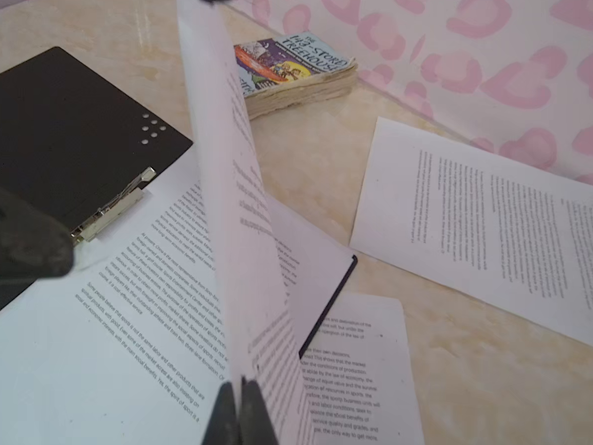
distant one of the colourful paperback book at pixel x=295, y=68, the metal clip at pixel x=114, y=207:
the colourful paperback book
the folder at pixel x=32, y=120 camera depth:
34.1 cm
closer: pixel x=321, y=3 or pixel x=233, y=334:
pixel x=233, y=334
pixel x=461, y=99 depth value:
50.8 cm
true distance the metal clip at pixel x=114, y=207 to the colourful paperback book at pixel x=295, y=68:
30.4 cm
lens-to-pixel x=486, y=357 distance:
33.7 cm
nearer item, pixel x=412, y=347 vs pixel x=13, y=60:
pixel x=412, y=347
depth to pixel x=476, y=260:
39.4 cm
